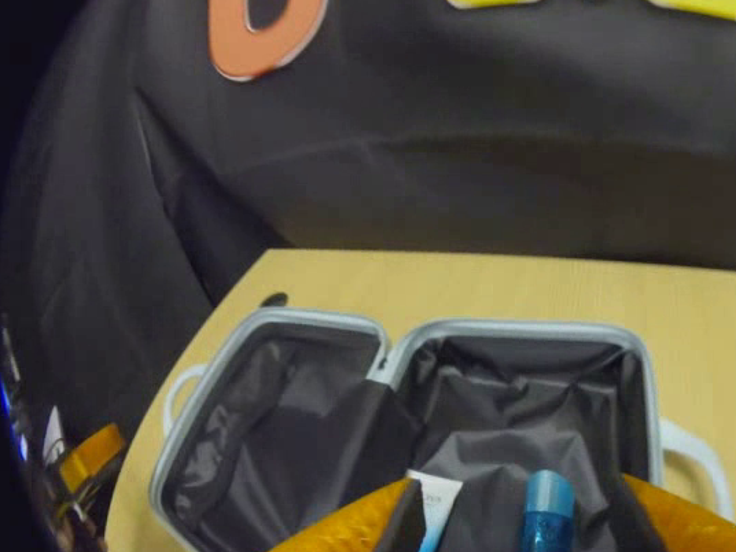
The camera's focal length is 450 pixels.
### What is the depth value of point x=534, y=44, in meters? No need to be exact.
About 0.47 m.

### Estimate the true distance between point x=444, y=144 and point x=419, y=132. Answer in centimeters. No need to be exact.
About 4 cm.

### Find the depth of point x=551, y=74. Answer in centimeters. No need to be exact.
About 48 cm.

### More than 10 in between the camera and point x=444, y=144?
Yes.

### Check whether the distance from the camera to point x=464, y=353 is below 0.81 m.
Yes.

